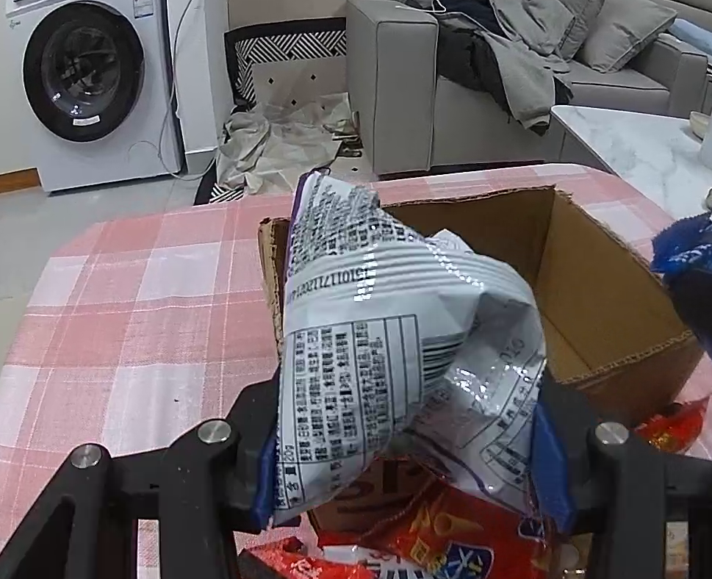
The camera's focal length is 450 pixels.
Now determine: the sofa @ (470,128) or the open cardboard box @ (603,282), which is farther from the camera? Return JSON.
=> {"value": "sofa"}
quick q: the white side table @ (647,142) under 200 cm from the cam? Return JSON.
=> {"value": true}
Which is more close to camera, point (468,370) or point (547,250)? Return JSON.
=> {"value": "point (468,370)"}
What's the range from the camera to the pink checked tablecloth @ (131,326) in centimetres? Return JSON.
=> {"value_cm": 39.9}
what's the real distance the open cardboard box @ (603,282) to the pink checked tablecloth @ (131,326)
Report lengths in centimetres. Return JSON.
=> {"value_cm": 40.6}
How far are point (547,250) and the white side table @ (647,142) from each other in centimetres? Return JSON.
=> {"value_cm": 101.8}
